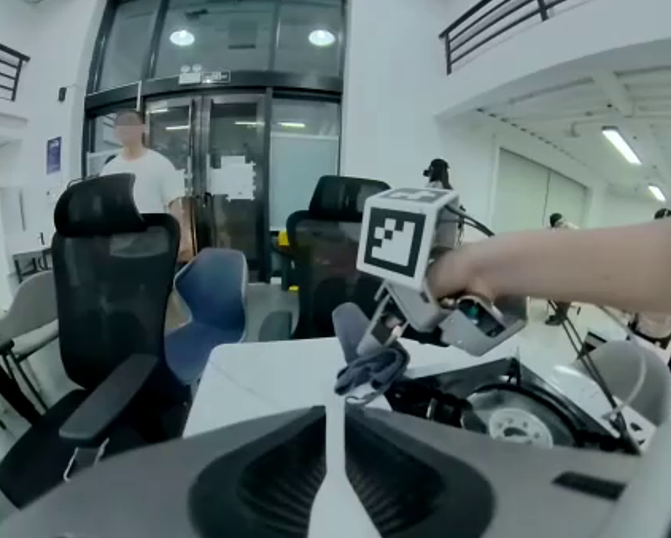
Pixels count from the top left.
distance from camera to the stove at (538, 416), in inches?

About 7.0 in

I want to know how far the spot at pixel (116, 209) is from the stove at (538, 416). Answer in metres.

About 0.948 m

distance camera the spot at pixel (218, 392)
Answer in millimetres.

About 310 mm

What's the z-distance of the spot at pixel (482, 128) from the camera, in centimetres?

About 303.8 cm

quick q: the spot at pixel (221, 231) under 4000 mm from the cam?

Yes

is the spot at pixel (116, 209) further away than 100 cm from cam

No

